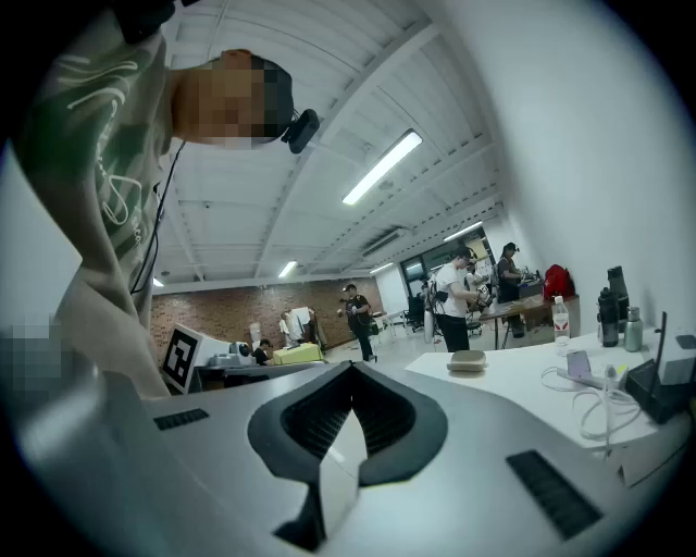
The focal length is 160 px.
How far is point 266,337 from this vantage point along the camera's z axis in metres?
4.37

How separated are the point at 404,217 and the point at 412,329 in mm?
3508

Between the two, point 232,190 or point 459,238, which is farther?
point 459,238

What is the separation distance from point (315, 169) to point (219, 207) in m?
1.52

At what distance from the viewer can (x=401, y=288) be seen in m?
5.18

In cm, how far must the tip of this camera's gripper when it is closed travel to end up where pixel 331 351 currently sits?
526.3

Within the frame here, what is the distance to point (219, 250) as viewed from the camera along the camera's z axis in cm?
295.9

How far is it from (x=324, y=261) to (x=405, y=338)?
3.24 meters

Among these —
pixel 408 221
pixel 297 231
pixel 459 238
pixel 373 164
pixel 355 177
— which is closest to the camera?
pixel 373 164

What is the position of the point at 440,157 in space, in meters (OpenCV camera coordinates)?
(1.350, -1.902, 1.947)

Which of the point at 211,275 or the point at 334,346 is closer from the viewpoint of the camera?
the point at 211,275

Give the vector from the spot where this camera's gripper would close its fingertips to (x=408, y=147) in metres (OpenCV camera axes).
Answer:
(0.575, -1.409, 1.216)

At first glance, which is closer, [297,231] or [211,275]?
[297,231]

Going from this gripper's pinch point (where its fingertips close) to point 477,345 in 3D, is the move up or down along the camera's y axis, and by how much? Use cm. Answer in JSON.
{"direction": "down", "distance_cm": 103.1}

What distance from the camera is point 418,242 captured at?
16.248 feet

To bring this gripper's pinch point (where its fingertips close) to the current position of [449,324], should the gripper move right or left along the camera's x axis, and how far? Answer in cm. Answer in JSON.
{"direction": "right", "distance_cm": 109.4}

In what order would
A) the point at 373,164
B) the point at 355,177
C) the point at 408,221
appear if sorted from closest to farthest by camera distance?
the point at 373,164 < the point at 355,177 < the point at 408,221

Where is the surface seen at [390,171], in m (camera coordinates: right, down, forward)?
(0.594, -1.683, 2.165)

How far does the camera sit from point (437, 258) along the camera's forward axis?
493.2 cm

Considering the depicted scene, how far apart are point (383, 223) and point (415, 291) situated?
2.49 meters

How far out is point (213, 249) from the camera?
2836mm

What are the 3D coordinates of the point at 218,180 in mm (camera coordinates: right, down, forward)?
(-1626, -1258, 1485)

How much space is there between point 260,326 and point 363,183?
4555mm

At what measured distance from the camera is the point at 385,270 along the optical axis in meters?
5.67

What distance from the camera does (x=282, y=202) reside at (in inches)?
84.61

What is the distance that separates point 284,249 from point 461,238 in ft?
16.83

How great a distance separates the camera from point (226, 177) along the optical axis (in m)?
1.52
